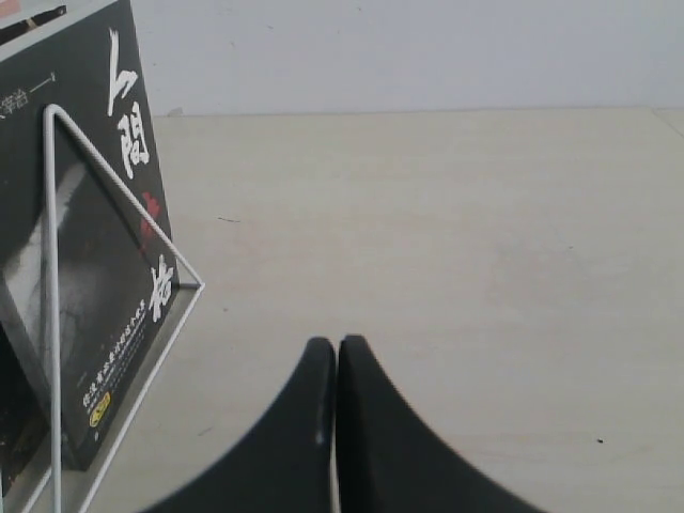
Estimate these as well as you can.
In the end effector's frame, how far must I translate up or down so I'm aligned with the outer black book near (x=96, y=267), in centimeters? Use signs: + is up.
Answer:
-4.1
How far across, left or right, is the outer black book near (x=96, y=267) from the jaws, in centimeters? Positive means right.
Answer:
-12.5
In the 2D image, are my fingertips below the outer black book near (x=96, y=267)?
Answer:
yes
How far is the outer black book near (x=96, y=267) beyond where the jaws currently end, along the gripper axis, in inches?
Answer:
6.1
